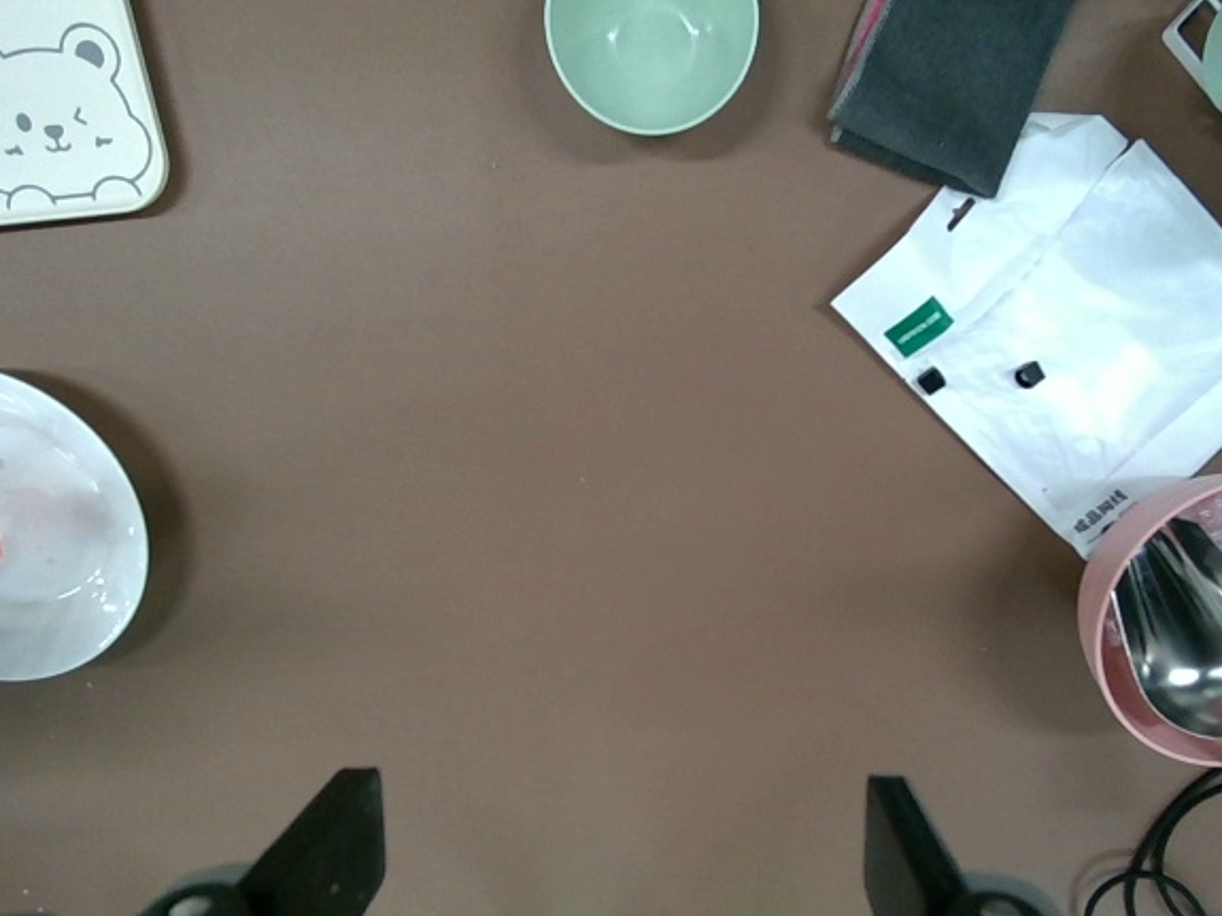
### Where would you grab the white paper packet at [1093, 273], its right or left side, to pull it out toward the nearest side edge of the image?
Right.

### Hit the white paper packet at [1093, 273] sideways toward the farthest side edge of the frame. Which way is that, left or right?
Left.

